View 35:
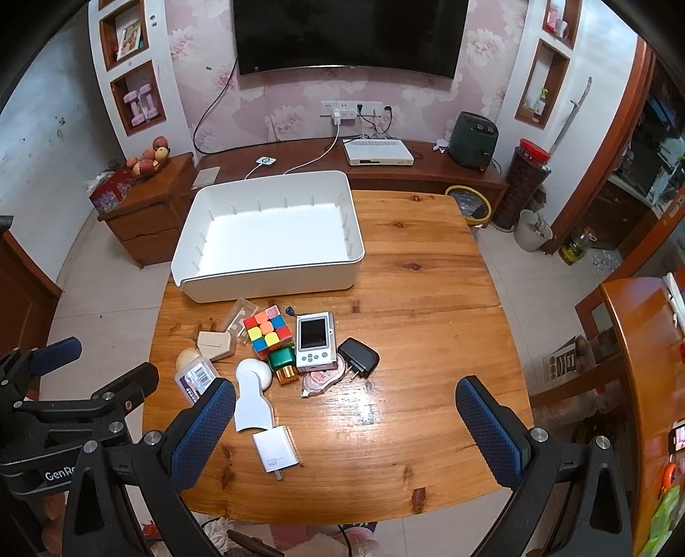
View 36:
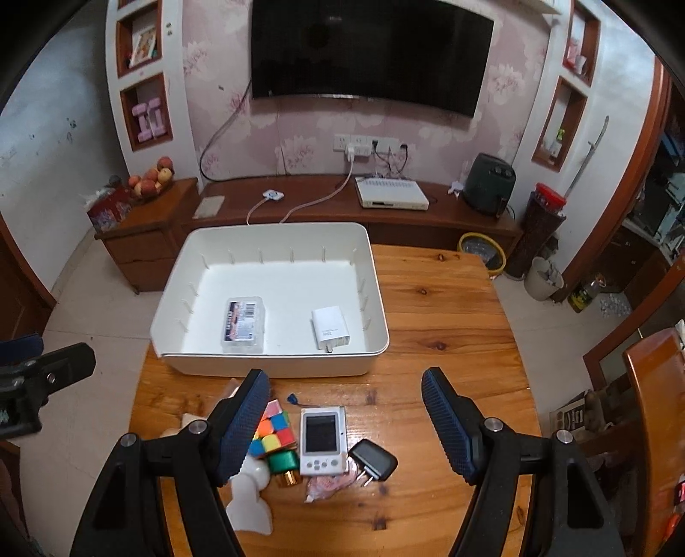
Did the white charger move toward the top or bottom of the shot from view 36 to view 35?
Bottom
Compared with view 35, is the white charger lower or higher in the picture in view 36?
Higher
